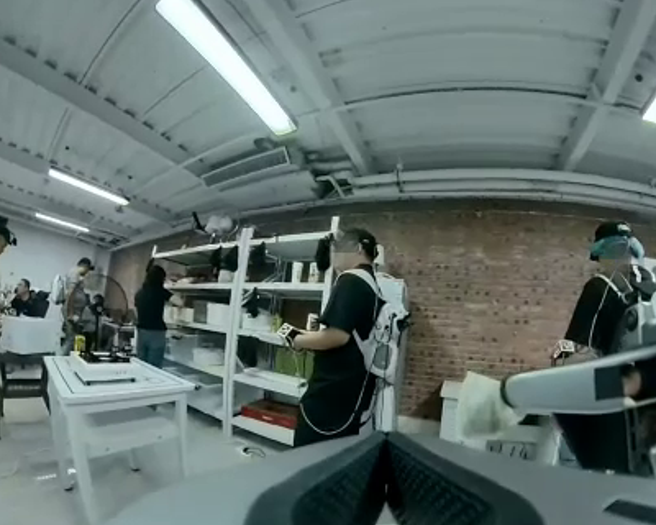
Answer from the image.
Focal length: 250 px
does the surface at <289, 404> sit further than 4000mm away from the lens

No.

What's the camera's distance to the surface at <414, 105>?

184.7cm.

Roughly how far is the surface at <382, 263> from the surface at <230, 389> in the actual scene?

That's roughly 181.2cm.

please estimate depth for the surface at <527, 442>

The surface at <527, 442> sits about 124.1cm away.

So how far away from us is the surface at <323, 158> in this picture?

About 269.7cm.

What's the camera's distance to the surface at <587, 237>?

Its depth is about 158.9cm.

